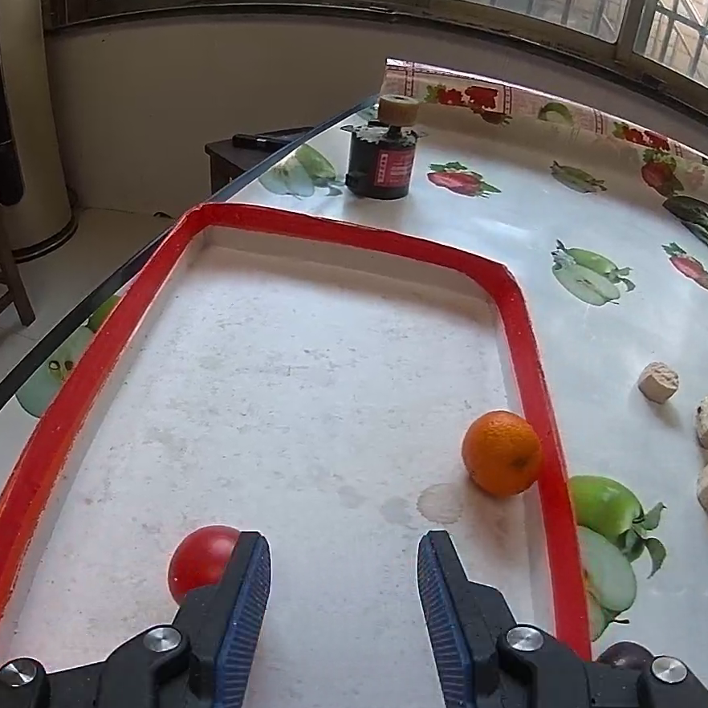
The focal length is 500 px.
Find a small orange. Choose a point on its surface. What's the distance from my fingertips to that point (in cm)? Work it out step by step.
Where the fingertips would meet: pixel (341, 546), depth ~ 13.1 cm
Small orange: pixel (502, 446), depth ~ 19.4 cm
Forward = object depth - fingertip depth = 19.4 - 13.1 = 6.3 cm
Right of the fingertips ~ 6.6 cm
Down from the fingertips ~ -2.3 cm
Straight-line distance = sqrt(forward**2 + right**2 + down**2) = sqrt(6.3**2 + 6.6**2 + (-2.3)**2) = 9.4 cm
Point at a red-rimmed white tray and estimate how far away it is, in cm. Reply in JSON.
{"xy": [288, 378], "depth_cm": 24.0}
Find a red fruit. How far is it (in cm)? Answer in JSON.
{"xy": [204, 551], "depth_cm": 14.0}
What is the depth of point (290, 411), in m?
0.227
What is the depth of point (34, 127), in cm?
131.6
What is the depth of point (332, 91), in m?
1.284
